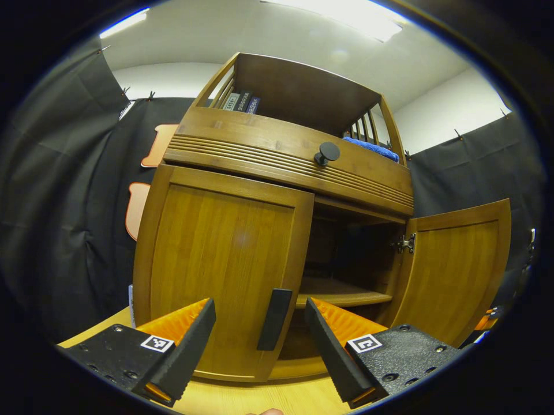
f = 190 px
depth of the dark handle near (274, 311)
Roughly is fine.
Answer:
24 centimetres.
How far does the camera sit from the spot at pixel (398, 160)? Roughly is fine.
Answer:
41 centimetres.
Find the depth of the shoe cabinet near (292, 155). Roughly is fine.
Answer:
32 centimetres.
